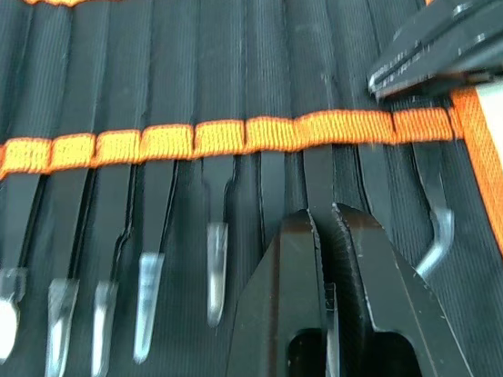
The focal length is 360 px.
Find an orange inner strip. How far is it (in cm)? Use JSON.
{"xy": [227, 135], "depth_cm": 10.6}
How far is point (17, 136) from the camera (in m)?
0.112
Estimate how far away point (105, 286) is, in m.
0.098
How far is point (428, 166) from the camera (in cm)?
10.7
